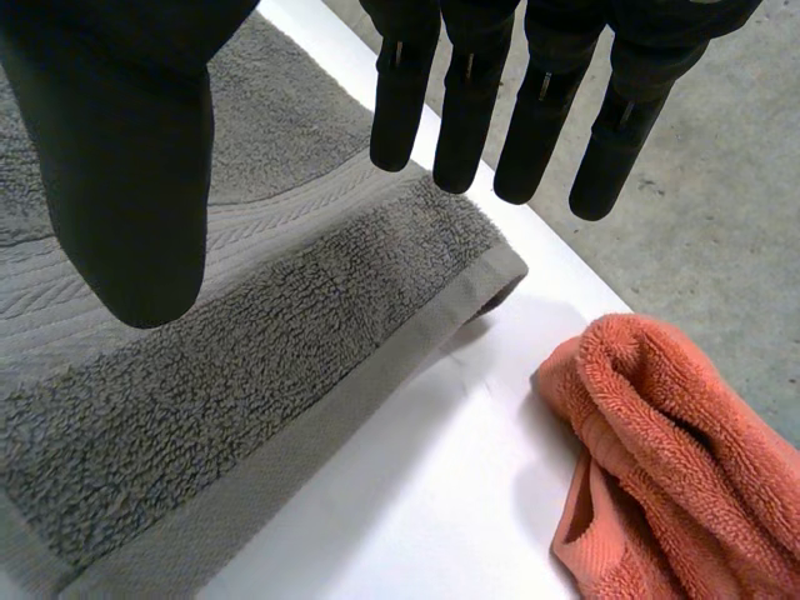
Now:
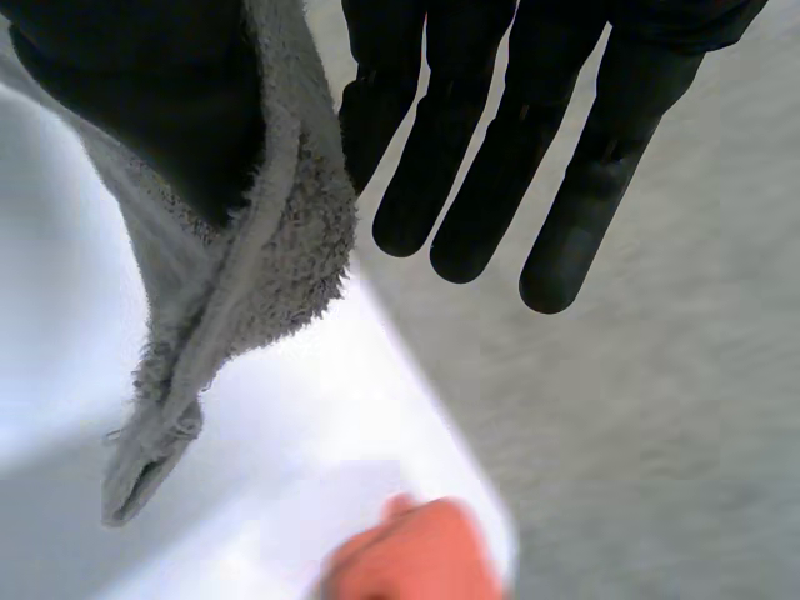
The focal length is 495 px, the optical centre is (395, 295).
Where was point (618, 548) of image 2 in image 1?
out of view
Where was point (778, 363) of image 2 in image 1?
out of view
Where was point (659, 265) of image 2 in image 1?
out of view
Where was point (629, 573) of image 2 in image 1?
out of view
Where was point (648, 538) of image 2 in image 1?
out of view
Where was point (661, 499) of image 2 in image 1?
out of view
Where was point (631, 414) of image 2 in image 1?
out of view
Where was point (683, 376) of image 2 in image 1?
out of view
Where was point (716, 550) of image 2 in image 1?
out of view
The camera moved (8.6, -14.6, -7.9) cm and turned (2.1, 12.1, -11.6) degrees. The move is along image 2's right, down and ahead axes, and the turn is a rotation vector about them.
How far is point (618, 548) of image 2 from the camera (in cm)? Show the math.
Same point in image 1: out of view, so can't triangulate
Depth ≈ 62.8 cm
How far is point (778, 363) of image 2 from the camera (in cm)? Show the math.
Same point in image 1: out of view, so can't triangulate
Depth ≈ 54.5 cm
